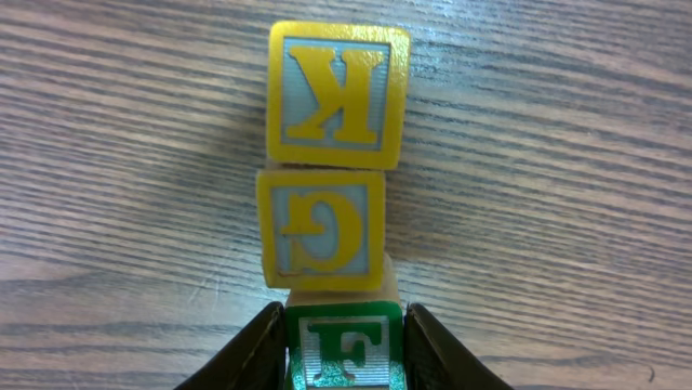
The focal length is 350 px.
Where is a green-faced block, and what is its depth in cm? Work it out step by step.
Location: (344, 335)
Edge pixels: (290, 350), (402, 345)
Apparent span = sqrt((402 - 290)^2 + (350 - 345)^2) = 112 px
True span ≈ 2.7 cm
Distance = focal length * true span / apparent span = 350 * 2.7 / 112 = 8.4 cm
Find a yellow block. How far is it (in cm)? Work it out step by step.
Location: (320, 206)
Edge pixels: (261, 230), (383, 230)
Apparent span = 383 - 261 = 122 px
True span ≈ 2.9 cm
Distance = focal length * true span / apparent span = 350 * 2.9 / 122 = 8.3 cm
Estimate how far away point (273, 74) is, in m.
0.07
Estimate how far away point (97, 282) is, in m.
0.12
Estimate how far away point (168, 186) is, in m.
0.11
